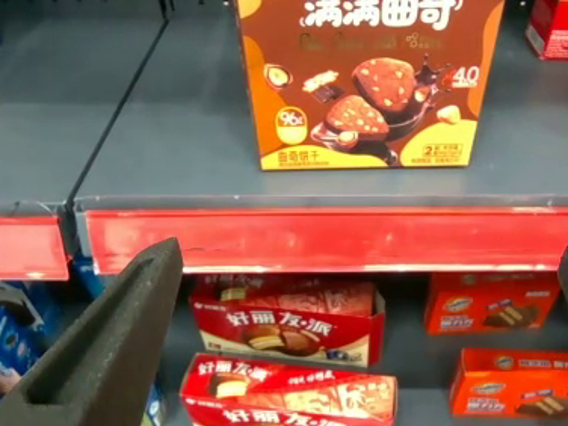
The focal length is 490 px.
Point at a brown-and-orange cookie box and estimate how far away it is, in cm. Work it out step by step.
Pixel: (262, 405)
Opposite edges: (180, 393), (392, 421)
Size in the image = sqrt((392 - 180)**2 + (421 - 393)**2) = 214 px
Real size ~ 22.1 cm
Distance = focal length * real size / size in the image = 490 * 22.1 / 214 = 50.6 cm
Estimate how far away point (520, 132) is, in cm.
33.6
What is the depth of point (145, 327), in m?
0.10
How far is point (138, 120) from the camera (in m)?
0.35
